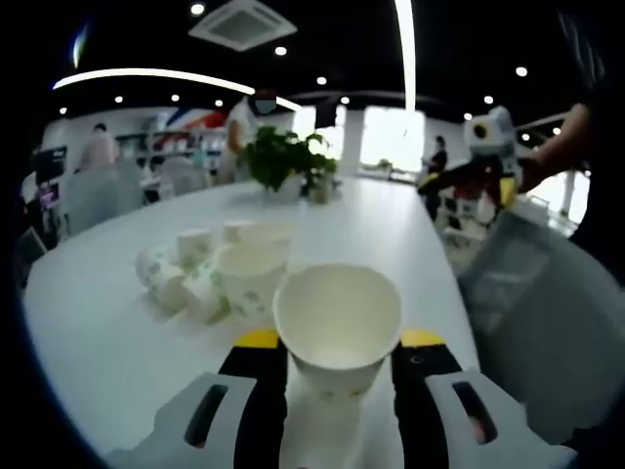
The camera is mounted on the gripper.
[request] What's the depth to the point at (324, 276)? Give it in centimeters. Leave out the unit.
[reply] 12
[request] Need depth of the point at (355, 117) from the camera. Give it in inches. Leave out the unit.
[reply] 184
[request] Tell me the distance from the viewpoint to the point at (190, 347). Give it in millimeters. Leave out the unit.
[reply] 165
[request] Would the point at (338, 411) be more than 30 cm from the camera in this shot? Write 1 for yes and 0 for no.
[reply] 0
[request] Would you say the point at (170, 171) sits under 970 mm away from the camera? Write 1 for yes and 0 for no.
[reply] 0
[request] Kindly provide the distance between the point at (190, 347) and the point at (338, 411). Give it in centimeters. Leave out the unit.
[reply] 16
